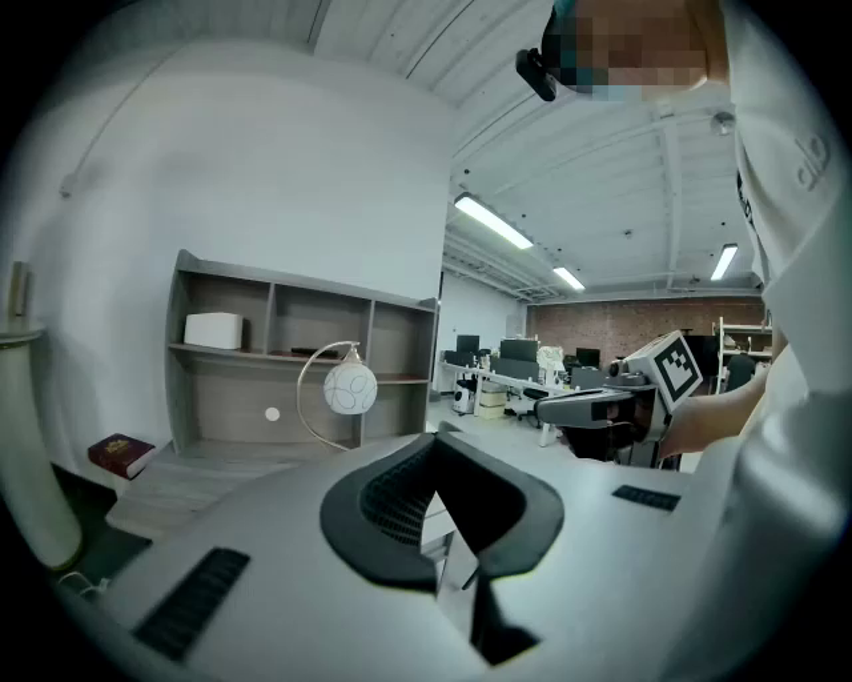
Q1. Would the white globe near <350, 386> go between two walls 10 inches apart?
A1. yes

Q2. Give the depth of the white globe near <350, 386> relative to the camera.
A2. approx. 17.6 inches

